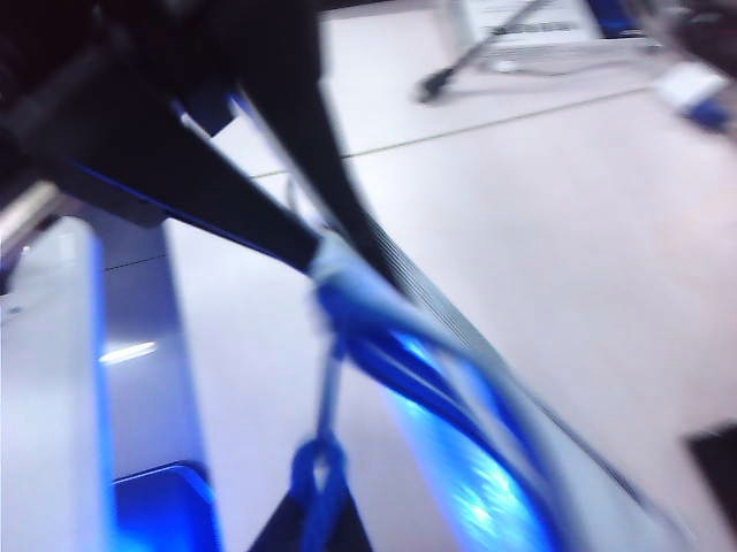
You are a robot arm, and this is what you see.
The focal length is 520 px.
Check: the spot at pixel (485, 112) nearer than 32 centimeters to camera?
no

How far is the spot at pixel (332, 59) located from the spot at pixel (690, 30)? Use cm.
38.0 centimeters

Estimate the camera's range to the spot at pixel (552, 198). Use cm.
47.2 centimeters

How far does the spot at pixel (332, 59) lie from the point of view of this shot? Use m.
0.543 meters

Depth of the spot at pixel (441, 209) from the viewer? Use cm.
46.1 centimeters

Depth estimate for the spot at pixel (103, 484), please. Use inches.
13.7 inches

